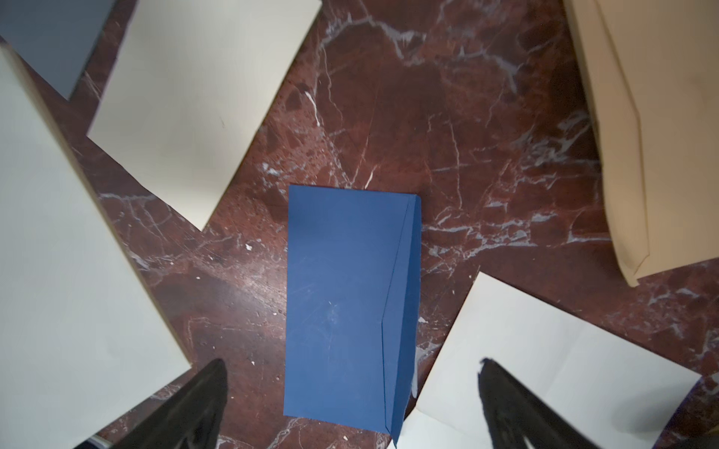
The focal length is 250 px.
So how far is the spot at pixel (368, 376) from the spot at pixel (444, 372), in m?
0.070 meters
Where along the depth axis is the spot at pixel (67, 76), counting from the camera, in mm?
240 millimeters
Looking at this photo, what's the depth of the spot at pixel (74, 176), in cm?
12.5 centimeters
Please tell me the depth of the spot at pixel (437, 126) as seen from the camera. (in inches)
7.9 inches
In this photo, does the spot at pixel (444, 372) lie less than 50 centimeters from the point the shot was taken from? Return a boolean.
True
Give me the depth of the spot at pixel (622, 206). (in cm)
18.8 centimeters
